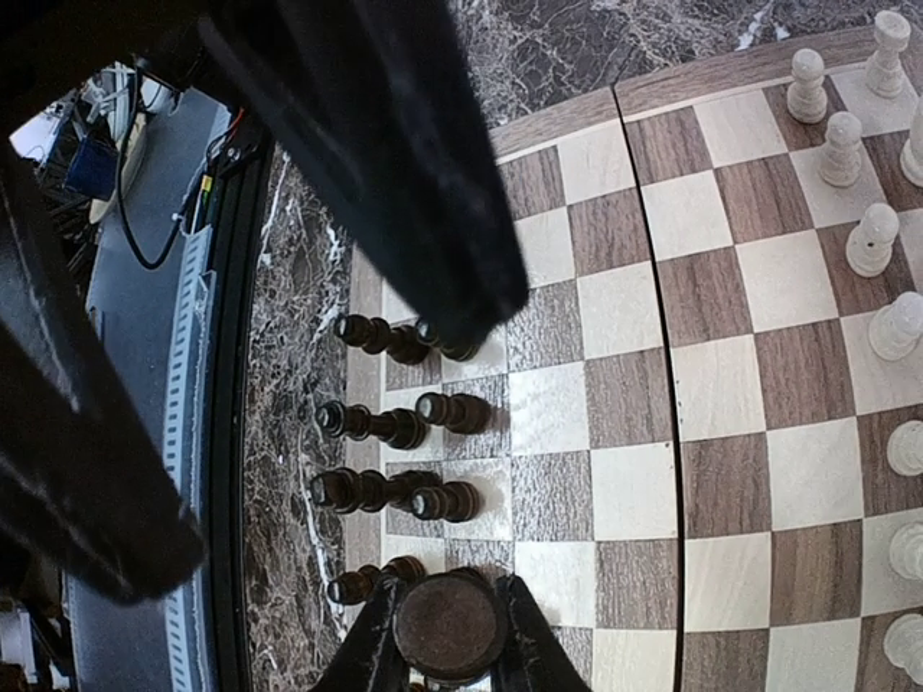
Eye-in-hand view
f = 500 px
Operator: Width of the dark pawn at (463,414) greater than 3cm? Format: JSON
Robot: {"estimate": false}
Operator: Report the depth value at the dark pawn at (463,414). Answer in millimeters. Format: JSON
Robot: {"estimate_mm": 175}
